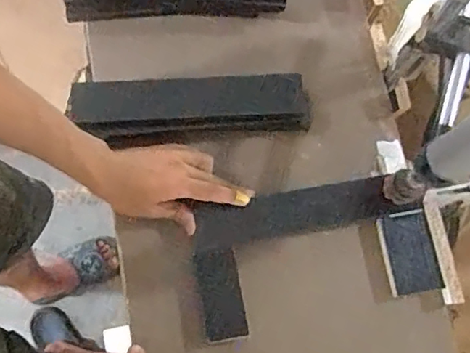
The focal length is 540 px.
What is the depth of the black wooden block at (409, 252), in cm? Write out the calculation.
Endpoints: (398, 213), (419, 293)
Actual size ≈ 10.3 cm
Apparent size = √((419 - 398)² + (293 - 213)²) = 83 px
Depth = focal length × actual size / apparent size = 540 × 10.3 / 83 = 67.0 cm
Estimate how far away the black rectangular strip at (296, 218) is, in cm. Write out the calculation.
Endpoints: (193, 236), (404, 208)
Actual size ≈ 26.8 cm
Apparent size = √((404 - 193)² + (236 - 208)²) = 213 px
Depth = focal length × actual size / apparent size = 540 × 26.8 / 213 = 67.9 cm
